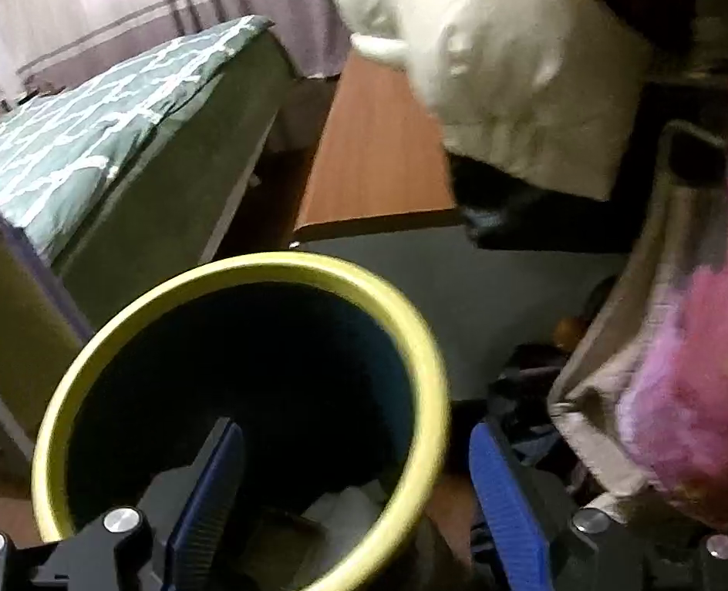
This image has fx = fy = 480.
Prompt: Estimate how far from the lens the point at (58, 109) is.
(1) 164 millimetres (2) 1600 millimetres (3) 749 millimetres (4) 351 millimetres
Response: (2)

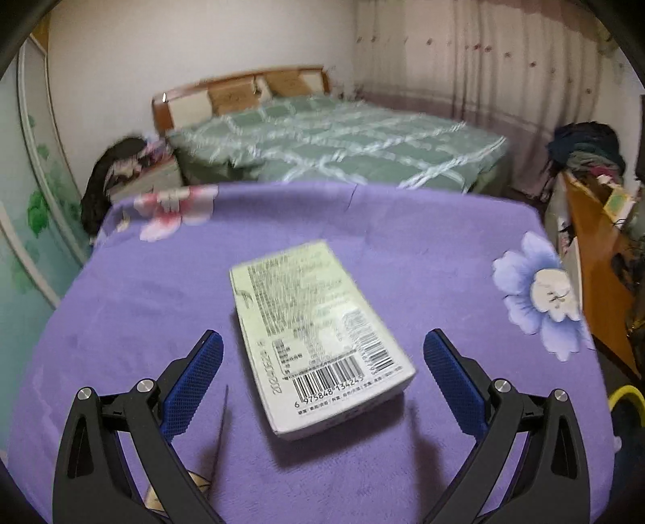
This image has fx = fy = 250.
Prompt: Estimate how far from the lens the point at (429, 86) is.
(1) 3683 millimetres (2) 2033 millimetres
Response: (2)

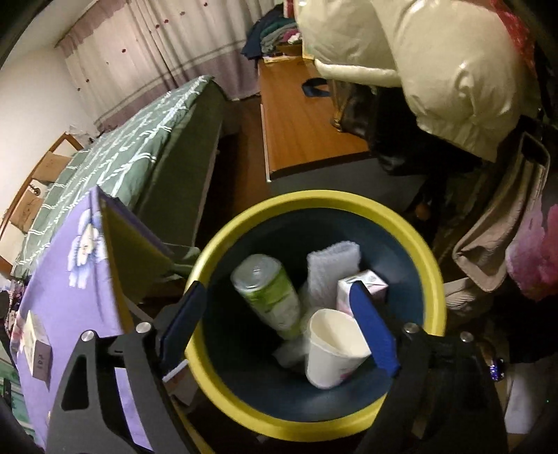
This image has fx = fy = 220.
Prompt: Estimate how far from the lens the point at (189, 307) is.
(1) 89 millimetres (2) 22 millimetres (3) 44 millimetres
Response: (1)

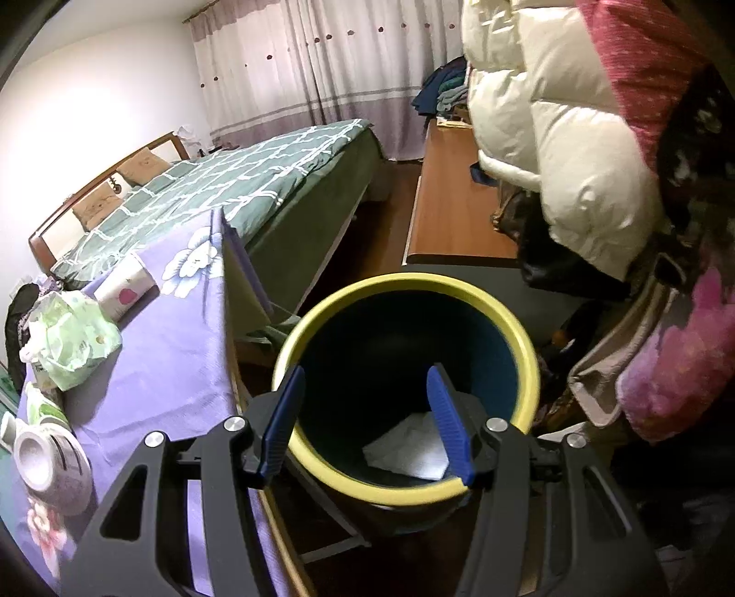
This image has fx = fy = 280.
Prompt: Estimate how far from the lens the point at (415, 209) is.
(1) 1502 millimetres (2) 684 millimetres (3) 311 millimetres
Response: (2)

